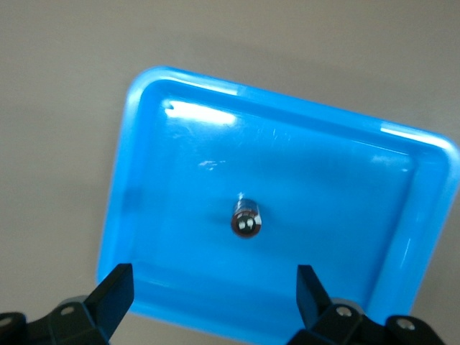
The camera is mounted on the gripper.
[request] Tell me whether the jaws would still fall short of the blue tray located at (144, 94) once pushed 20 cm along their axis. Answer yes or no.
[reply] No.
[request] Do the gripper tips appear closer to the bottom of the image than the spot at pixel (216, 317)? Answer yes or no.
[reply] No.
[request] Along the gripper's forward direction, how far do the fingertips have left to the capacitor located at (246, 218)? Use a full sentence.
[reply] Counting only the direction the gripper points, the capacitor located at (246, 218) is ahead of the jaw tips by 11 cm.
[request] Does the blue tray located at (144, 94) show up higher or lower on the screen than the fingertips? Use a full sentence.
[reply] The blue tray located at (144, 94) is higher in the image.
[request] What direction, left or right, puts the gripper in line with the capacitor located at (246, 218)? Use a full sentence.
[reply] Relative to the end effector, the capacitor located at (246, 218) falls on the right.
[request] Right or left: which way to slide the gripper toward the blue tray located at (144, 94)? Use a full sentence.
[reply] To line up with the blue tray located at (144, 94), the gripper must shift left.
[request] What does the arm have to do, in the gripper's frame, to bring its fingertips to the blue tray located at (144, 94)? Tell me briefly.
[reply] It's 8 cm left, 13 cm up and 12 cm forward.
